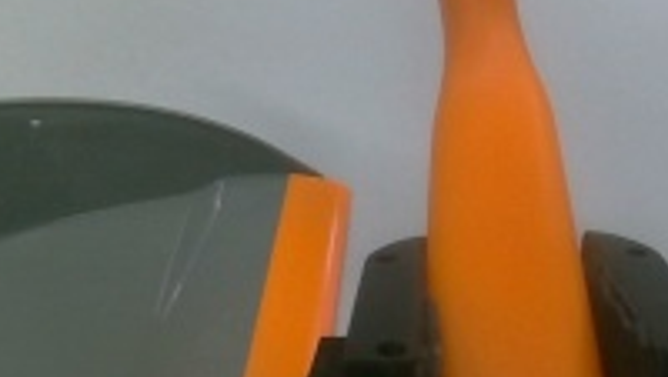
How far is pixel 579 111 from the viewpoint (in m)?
0.22

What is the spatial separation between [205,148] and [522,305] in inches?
5.74

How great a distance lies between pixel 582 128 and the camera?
0.708 ft

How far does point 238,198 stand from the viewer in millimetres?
206

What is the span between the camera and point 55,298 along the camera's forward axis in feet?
0.61

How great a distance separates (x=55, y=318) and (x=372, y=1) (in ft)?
0.53

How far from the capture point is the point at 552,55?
24.5cm

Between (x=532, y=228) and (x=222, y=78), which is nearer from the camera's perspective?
(x=532, y=228)

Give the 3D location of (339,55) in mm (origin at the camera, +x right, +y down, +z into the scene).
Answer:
(3, -45, 255)

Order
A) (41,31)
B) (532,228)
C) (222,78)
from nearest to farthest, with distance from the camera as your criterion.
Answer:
1. (532,228)
2. (222,78)
3. (41,31)

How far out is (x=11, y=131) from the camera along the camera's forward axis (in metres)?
0.22

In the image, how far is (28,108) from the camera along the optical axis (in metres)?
0.22

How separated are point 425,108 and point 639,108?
0.07 meters

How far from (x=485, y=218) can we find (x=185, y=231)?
110 millimetres

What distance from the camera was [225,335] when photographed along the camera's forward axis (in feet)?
0.57

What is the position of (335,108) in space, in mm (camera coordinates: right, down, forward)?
(1, -25, 233)

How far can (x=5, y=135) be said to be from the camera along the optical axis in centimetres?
21.4

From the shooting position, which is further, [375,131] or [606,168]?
[375,131]

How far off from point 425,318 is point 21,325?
0.419 ft

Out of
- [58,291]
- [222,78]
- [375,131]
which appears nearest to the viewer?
[58,291]

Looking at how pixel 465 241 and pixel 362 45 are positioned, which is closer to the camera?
pixel 465 241

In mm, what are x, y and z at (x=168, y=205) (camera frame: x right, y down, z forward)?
(-44, 5, 208)
